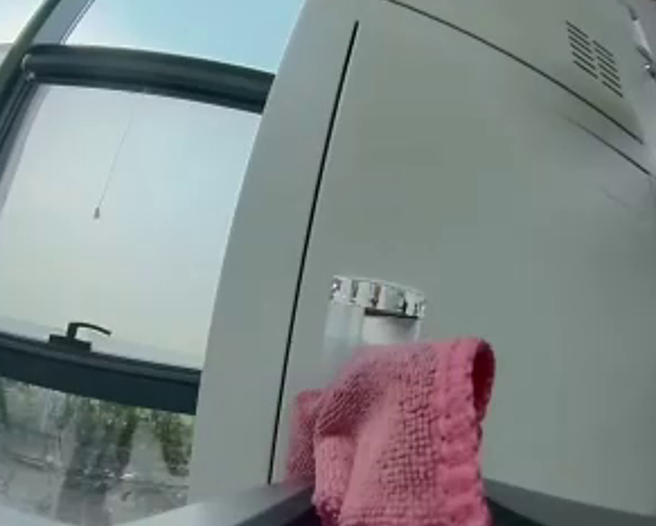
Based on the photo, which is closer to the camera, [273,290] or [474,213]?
[273,290]

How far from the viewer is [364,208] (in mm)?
148

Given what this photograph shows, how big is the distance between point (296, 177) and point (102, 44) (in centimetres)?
126.7

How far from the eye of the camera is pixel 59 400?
708mm

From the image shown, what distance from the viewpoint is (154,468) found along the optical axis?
71.4 cm

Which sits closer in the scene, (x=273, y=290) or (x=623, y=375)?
(x=273, y=290)

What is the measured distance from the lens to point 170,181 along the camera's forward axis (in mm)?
857

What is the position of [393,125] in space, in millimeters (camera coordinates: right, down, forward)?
(31, -69, 162)

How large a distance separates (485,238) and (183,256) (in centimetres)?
79.9

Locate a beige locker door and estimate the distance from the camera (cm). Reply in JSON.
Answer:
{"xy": [483, 283], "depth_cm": 15.3}

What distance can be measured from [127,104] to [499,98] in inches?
40.26

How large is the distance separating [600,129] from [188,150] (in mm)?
910

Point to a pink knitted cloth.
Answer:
(404, 495)

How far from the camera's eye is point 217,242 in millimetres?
852

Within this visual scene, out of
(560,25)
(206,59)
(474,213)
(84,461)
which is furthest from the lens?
(206,59)

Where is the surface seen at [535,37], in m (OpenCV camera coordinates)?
(0.153, -0.182, 0.215)

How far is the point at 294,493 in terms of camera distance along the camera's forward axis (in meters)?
0.081

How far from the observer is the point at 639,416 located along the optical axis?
15.8 centimetres

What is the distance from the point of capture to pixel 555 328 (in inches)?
6.17
